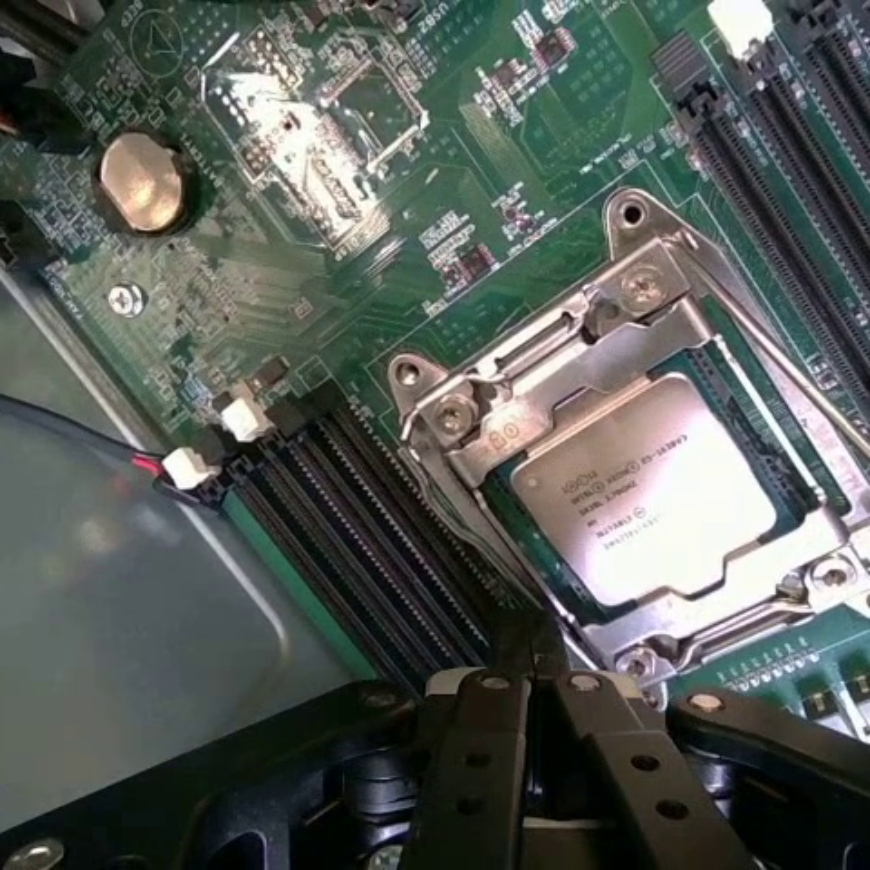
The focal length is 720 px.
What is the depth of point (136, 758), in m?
0.133
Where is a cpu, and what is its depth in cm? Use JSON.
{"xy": [660, 495], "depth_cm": 14.5}
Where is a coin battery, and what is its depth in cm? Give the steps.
Location: (140, 180)
Edge pixels: (142, 133), (142, 232)
Span in the image = 232 - 133 = 99 px
Actual span: about 2.0 cm
Depth = focal length * actual span / span in the image = 720 * 2.0 / 99 = 14.5 cm
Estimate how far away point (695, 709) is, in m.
0.102
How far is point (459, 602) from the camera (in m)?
0.171
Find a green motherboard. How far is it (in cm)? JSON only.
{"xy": [341, 200], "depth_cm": 14.9}
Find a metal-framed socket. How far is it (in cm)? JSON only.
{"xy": [635, 290], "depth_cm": 13.5}
